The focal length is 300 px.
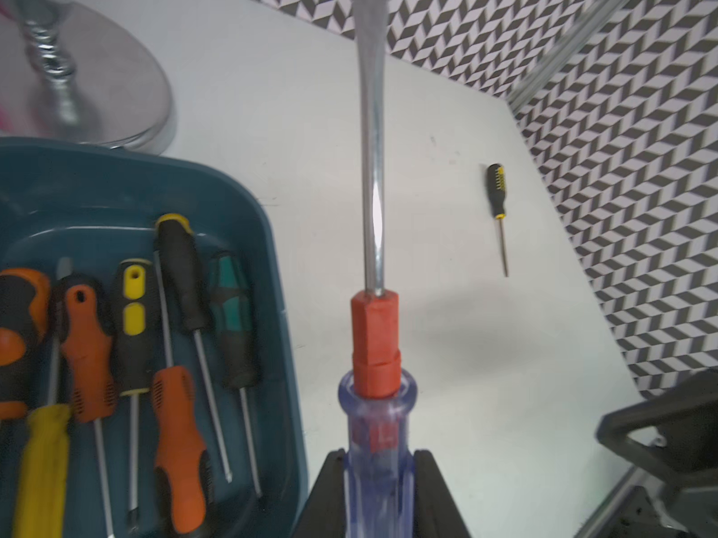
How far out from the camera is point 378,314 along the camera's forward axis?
76mm

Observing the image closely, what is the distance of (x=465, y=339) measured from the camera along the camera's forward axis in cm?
37.1

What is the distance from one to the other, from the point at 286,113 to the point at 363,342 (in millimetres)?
368

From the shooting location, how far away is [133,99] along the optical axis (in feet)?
0.891

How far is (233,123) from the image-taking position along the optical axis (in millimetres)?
335

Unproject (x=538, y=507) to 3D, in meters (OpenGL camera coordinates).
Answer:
(0.204, -0.255, -0.322)

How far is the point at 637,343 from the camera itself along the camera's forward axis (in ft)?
1.916

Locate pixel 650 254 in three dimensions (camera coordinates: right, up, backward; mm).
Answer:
(558, 27, -565)

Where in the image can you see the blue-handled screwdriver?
(374, 335)

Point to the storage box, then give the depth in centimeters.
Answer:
(235, 186), 22.6 centimeters

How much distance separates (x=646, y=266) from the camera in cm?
57.0

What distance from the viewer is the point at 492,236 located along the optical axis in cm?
49.0

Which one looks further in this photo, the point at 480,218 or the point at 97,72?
the point at 480,218

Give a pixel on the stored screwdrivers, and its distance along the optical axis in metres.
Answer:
(132,326), 0.196 metres

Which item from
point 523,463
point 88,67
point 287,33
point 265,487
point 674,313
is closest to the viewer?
point 265,487

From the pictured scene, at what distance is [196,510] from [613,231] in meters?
0.785

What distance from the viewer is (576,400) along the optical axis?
42.9 centimetres

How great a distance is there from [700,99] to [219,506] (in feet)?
2.780

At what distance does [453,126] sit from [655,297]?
1.605ft

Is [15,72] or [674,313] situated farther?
[674,313]
